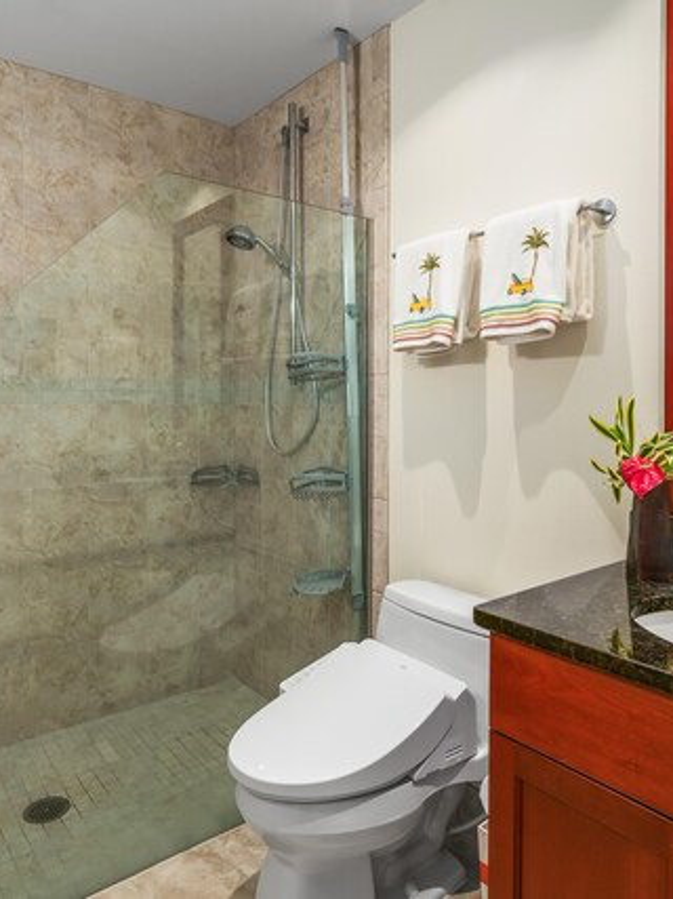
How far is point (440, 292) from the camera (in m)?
1.685
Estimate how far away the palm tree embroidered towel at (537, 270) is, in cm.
144.0
